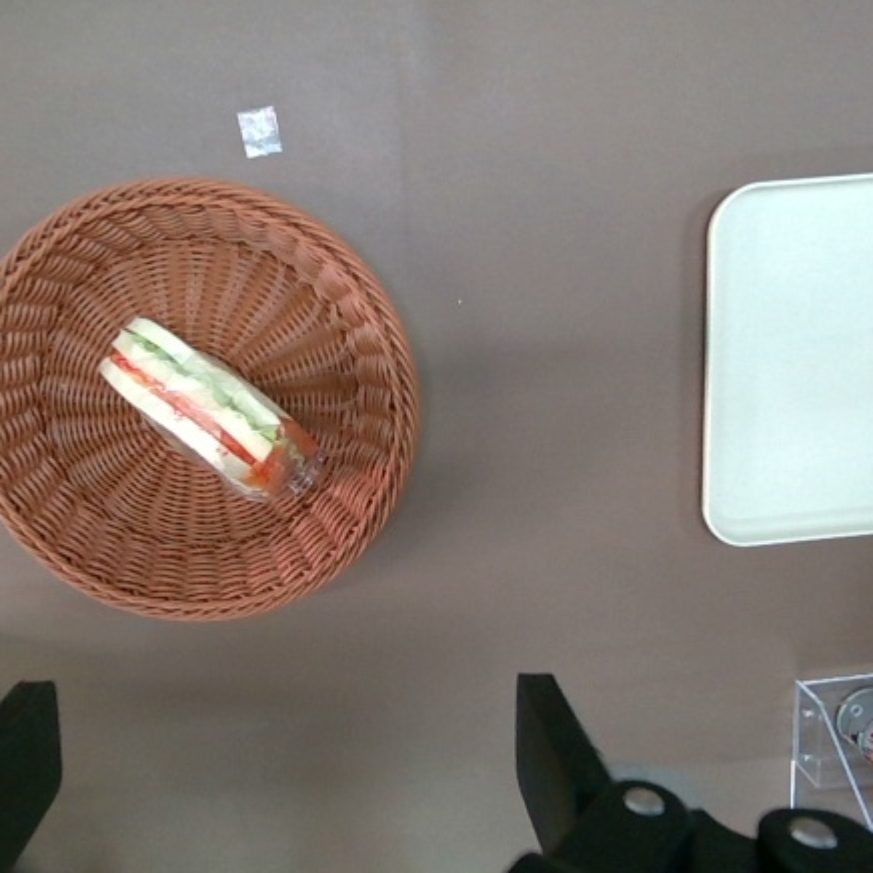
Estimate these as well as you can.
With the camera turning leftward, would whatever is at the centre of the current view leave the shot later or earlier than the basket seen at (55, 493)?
Earlier.

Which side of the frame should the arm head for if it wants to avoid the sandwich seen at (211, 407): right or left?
Right.

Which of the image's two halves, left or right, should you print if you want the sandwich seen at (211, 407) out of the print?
Right.

